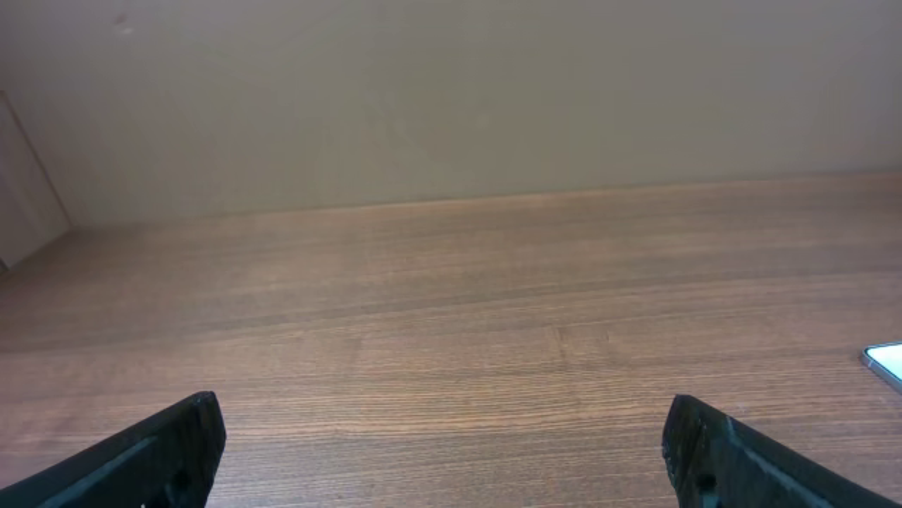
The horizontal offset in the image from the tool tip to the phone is 29.4 cm to the right.
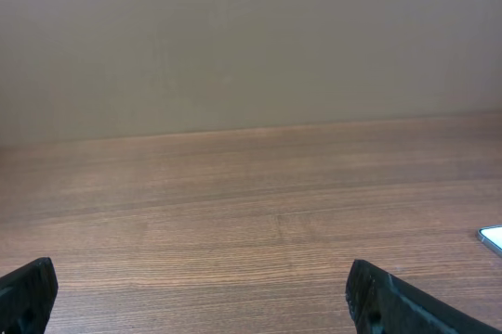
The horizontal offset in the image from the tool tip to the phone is 29.5 cm to the right.
